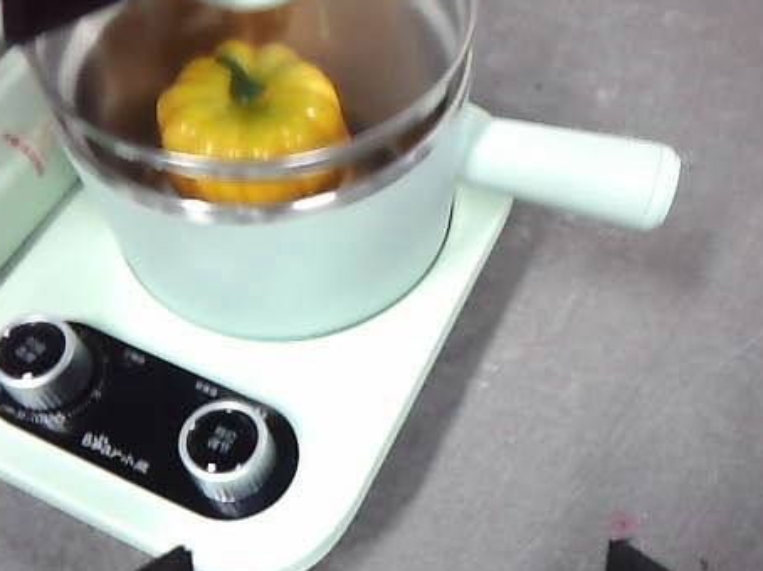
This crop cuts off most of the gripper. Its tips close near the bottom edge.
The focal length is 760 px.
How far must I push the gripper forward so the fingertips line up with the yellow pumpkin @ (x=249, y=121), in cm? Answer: 22.5 cm
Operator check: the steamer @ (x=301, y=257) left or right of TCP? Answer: left
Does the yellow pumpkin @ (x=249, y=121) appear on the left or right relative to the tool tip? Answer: left
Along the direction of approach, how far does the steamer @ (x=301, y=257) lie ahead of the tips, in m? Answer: 0.165 m
